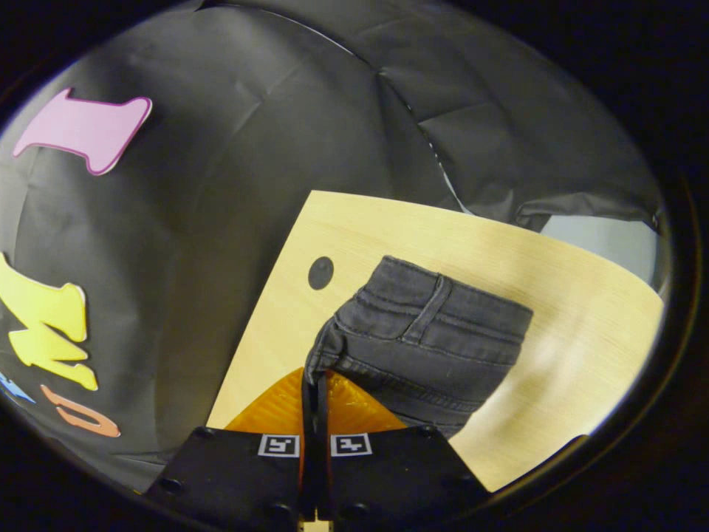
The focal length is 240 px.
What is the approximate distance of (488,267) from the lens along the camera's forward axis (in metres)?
0.201

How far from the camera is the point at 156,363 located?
0.342 metres

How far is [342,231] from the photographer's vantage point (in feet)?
1.197

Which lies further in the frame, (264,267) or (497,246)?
(264,267)

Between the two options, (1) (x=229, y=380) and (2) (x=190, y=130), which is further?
(1) (x=229, y=380)

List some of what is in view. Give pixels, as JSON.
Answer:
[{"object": "waist", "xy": [422, 318]}]

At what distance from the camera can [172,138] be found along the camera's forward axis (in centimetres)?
25.4

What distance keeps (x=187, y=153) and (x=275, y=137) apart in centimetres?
17.6

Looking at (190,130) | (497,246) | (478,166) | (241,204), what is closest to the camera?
(497,246)

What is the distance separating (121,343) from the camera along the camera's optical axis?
0.906 ft

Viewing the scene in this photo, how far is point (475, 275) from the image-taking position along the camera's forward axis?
8.17 inches

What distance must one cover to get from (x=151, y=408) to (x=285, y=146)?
32.88 inches

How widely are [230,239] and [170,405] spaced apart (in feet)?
1.827

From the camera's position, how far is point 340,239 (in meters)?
0.364

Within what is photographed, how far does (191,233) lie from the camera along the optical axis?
341mm

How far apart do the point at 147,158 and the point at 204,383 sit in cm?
60.1

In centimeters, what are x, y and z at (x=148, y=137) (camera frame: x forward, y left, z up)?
(22.2, 32.2, 25.2)

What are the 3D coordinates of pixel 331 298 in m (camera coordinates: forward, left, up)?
(0.336, 0.033, -0.054)
